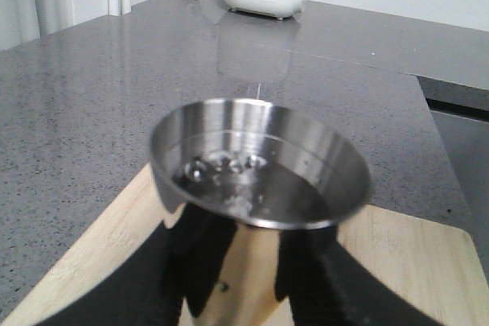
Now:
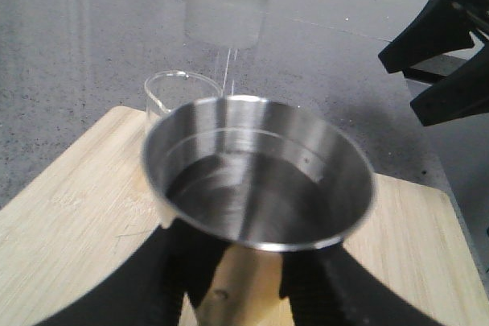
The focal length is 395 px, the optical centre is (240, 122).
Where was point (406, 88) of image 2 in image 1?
[432, 124]
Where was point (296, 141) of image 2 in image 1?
moved
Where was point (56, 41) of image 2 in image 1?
[105, 89]
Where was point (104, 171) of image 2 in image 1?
[152, 213]
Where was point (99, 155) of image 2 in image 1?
[147, 198]
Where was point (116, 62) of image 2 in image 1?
[157, 107]
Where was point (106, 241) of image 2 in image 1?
hidden
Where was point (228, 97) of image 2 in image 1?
moved
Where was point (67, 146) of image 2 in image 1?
[118, 189]
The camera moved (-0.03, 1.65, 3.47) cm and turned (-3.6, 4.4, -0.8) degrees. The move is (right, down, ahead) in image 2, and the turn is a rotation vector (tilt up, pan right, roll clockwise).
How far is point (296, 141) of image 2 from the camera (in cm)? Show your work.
Same point in image 1: it moved, so can't triangulate
Estimated depth ≈ 10.0 cm
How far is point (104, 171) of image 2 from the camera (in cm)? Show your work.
Same point in image 1: (152, 213)
Lens distortion: small
Corrected for the turn = (152, 213) rotated by (3.6, -4.4, 0.8) degrees = (120, 187)
Shift in x = 120 - 104 = 16 px
Pixels from centre = 120 - 240 = -120 px
Depth = (focal length · move right - pixels from centre · move ahead) / shift = (395 · (-0.03) - (-120) · 3.47) / 16 = (-11.85 - (-416.4)) / 16 = 404.55 / 16 = 25.3 cm
